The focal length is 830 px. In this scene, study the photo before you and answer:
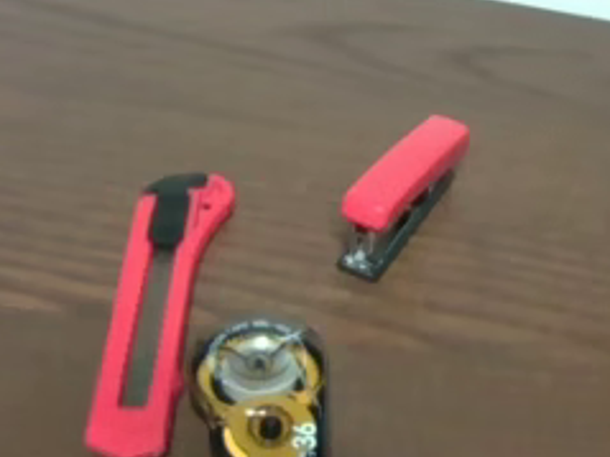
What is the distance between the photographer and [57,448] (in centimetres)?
28.6

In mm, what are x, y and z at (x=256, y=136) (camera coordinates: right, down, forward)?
(-21, -45, 434)

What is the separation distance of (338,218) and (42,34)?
210mm

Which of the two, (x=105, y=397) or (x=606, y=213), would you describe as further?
(x=606, y=213)

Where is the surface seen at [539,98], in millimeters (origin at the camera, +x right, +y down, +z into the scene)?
(140, -79, 488)

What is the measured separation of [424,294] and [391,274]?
18 millimetres

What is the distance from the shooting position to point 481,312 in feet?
1.121

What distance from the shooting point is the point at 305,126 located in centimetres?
44.4

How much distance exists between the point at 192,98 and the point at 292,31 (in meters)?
0.098

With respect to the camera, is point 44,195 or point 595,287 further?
point 44,195

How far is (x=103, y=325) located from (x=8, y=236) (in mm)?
64

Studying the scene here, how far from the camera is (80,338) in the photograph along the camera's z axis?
0.323 metres

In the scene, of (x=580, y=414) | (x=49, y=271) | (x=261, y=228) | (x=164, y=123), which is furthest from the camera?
(x=164, y=123)

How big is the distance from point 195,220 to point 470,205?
0.128 metres

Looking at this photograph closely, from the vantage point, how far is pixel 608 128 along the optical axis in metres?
0.468

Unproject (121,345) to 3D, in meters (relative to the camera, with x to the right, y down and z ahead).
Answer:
(-0.061, 0.041, 0.310)

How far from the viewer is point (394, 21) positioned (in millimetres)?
548

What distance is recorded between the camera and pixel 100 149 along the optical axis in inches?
16.32

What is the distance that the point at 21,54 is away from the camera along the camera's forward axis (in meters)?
0.476

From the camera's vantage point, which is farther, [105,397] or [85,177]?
[85,177]

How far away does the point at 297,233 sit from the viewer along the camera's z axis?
0.376m

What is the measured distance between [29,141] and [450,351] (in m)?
0.217

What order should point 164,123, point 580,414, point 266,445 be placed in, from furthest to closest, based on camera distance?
1. point 164,123
2. point 580,414
3. point 266,445
